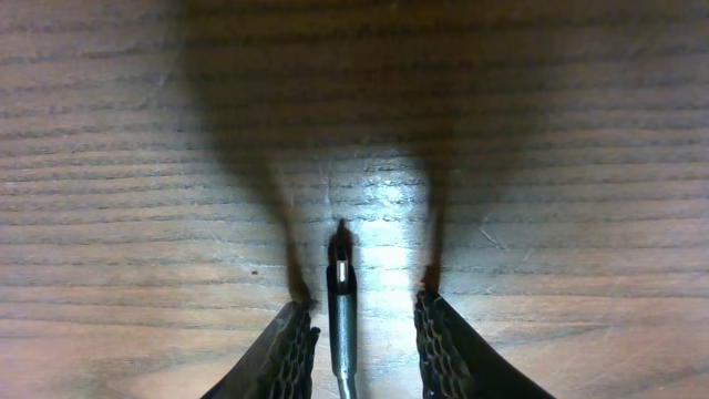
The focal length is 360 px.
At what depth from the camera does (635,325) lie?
0.325ft

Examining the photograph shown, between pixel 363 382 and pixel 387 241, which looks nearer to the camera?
pixel 387 241

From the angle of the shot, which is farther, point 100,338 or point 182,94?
point 100,338

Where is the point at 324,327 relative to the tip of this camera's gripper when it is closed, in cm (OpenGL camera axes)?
(-0.8, -0.2, -0.8)

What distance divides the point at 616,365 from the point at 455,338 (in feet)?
0.26

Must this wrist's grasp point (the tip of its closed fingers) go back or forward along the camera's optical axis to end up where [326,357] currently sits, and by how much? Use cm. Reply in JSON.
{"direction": "forward", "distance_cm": 1.8}

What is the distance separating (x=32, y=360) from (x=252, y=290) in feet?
0.31

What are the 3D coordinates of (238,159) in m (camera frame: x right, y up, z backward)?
(-0.022, 0.007, -0.069)

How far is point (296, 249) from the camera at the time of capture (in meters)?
0.08

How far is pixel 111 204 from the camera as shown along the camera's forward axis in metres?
0.08

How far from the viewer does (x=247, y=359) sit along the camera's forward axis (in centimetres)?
7.0

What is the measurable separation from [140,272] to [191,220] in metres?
0.03

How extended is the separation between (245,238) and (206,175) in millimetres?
18

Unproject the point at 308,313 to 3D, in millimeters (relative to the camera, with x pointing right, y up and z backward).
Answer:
(-12, -32, -100)

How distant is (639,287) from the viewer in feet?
0.29

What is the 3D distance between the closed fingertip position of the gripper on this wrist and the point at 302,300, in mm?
15

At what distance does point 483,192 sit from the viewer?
7.2 cm

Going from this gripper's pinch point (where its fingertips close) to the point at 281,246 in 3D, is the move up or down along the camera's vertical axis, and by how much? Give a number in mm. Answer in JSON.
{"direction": "up", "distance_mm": 24}

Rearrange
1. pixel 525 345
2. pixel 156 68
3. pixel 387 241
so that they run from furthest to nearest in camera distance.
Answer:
pixel 525 345, pixel 387 241, pixel 156 68

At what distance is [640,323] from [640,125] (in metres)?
0.07

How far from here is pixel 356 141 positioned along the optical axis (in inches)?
2.59

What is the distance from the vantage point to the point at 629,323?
0.10 m

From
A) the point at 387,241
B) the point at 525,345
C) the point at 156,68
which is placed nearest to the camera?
the point at 156,68

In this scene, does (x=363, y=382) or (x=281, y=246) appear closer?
(x=281, y=246)

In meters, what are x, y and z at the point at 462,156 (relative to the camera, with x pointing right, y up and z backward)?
(0.021, 0.008, -0.067)

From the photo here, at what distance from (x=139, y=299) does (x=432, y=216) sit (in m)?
0.08

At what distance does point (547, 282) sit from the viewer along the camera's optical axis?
0.09 metres
